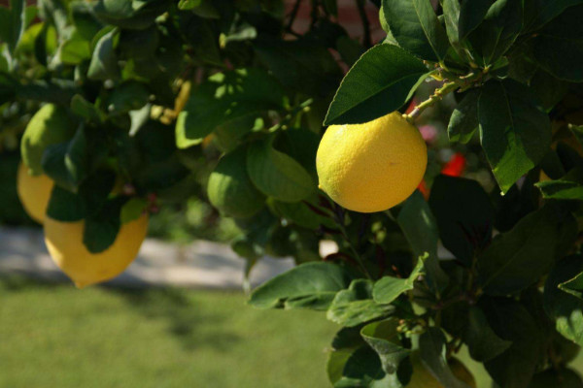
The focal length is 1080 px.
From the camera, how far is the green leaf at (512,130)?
It's roughly 662 mm from the lens.
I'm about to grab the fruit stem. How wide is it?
That'd be about 5 mm.
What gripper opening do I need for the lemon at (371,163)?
73 mm, roughly.
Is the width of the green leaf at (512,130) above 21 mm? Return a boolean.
True
